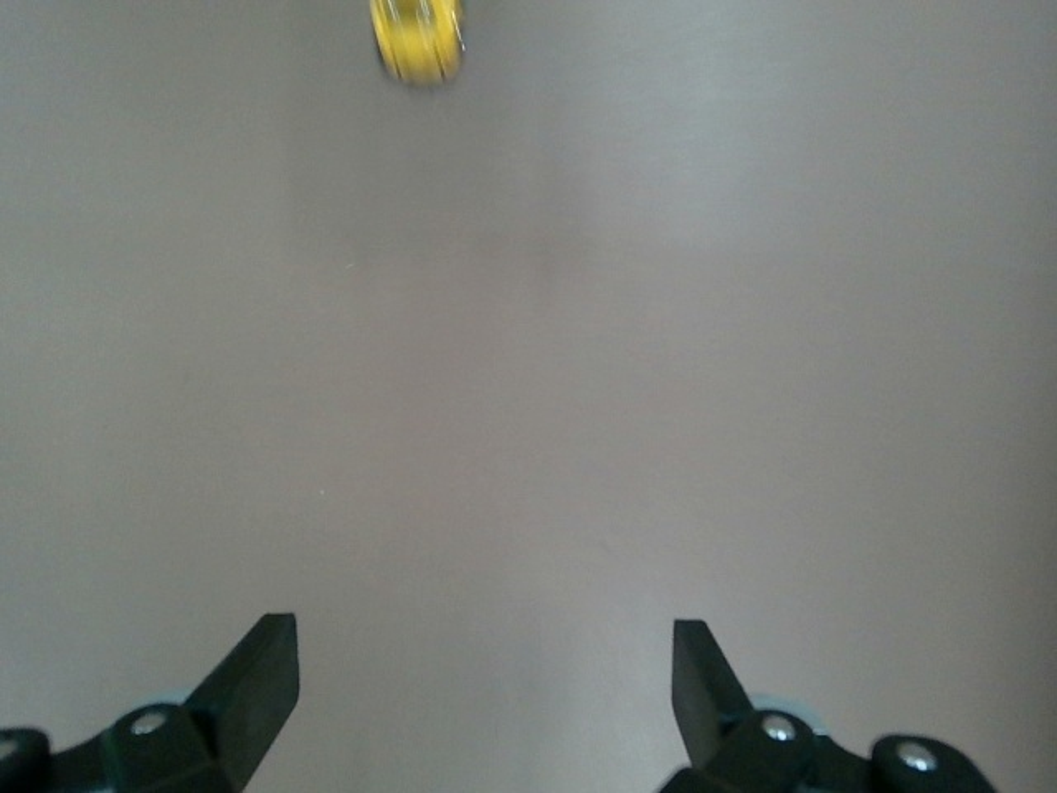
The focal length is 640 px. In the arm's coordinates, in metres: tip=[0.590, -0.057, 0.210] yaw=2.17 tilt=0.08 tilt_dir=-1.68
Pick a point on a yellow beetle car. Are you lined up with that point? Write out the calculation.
Yellow beetle car: at (417, 32)
Where the gripper would land: (533, 478)
Error right in the image ~ -0.059 m
Error up in the image ~ 0.242 m
Image right, in the arm's axes = (cos(yaw), sin(yaw)) = (cos(2.17), sin(2.17)) = (-0.564, 0.826)
Image up, in the arm's axes = (-sin(yaw), cos(yaw)) = (-0.826, -0.564)
Move = error right * image right + error up * image up = -0.059 * (-0.564, 0.826) + 0.242 * (-0.826, -0.564) = (-0.167, -0.185) m
Target = tip + move = (0.590, -0.057) + (-0.167, -0.185) = (0.423, -0.242) m
Length of the move = sqrt((-0.167)**2 + (-0.185)**2) = 0.249 m
Lined up (within 0.02 m)? 0.249 >= 0.02, so no
